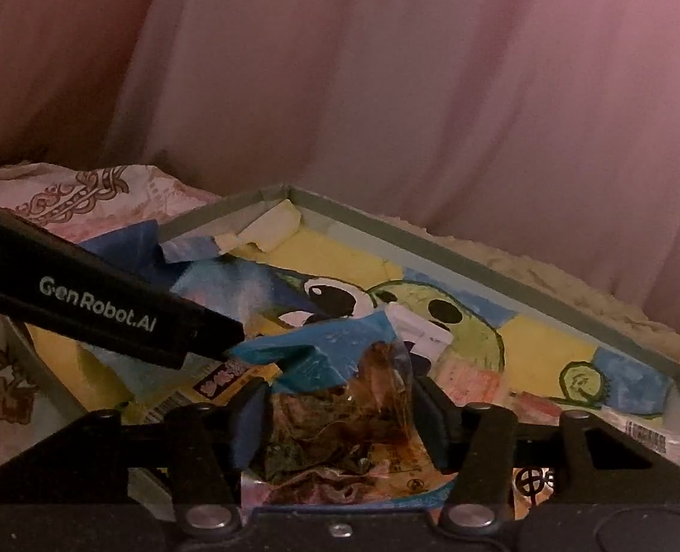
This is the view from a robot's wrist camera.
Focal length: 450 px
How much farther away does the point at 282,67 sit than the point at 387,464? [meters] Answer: 0.264 metres
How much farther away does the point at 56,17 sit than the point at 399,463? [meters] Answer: 0.194 metres
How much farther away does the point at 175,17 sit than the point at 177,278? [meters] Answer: 0.084 metres
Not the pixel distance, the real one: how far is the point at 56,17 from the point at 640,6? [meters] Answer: 0.534 metres
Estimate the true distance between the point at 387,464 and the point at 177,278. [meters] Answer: 0.180 metres
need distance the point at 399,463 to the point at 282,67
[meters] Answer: 0.371 metres
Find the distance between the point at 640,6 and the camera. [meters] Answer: 0.265 metres
